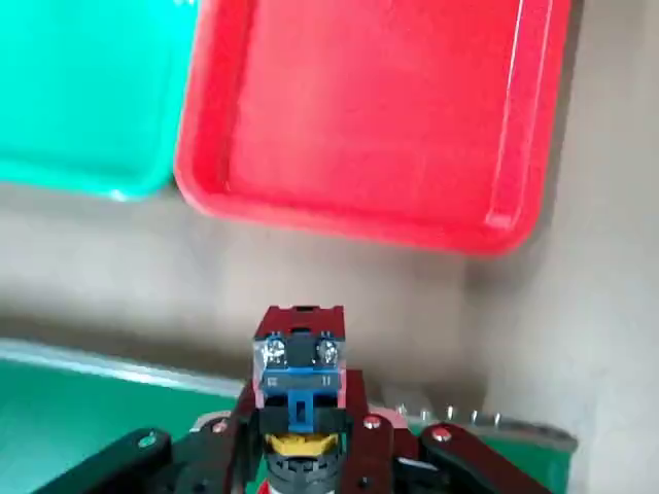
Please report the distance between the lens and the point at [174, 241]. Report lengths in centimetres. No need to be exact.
approximately 32 cm

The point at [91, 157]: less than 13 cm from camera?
no

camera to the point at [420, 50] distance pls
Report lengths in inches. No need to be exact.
approximately 12 in

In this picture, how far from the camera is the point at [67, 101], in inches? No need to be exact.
approximately 13 in

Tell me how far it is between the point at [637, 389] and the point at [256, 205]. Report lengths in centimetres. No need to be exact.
approximately 31 cm

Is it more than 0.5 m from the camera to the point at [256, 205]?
no

